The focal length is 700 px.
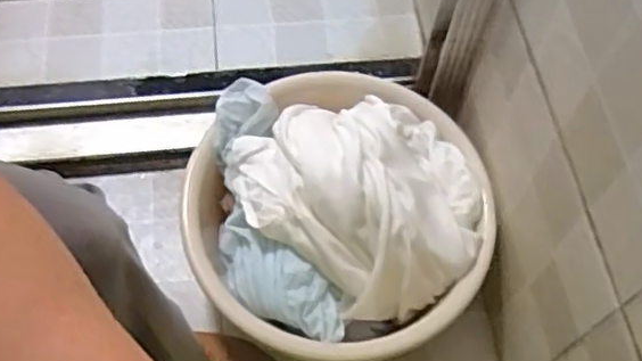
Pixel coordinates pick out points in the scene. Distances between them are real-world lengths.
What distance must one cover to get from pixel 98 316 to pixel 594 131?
388mm

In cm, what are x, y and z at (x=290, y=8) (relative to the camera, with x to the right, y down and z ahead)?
(-4.2, -24.1, 97.0)

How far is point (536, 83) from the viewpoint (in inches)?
24.34

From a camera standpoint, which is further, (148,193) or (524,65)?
(148,193)

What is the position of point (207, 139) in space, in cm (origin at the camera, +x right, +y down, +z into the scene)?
(-12.4, -4.6, 76.9)

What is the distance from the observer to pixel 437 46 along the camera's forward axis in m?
0.818

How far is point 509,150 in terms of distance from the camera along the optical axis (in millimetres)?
701

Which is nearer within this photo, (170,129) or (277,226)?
(277,226)

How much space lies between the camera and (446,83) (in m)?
0.794

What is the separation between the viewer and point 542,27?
1.926 feet

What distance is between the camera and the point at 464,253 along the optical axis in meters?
0.695

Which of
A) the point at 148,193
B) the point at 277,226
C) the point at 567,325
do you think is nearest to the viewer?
the point at 567,325

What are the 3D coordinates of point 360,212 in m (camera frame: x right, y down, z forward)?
(0.037, 0.029, 0.664)

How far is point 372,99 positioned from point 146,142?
0.936ft

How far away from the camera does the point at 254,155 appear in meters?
0.736

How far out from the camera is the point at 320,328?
2.271 feet

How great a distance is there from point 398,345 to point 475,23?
1.084 ft

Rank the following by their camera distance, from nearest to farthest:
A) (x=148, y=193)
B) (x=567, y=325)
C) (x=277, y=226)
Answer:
(x=567, y=325), (x=277, y=226), (x=148, y=193)

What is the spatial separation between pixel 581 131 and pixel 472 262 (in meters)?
0.204

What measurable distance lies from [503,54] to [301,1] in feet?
1.250

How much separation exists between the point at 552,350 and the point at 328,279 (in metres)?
0.214

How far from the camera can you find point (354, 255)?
68.0 centimetres

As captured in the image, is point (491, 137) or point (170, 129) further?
point (170, 129)
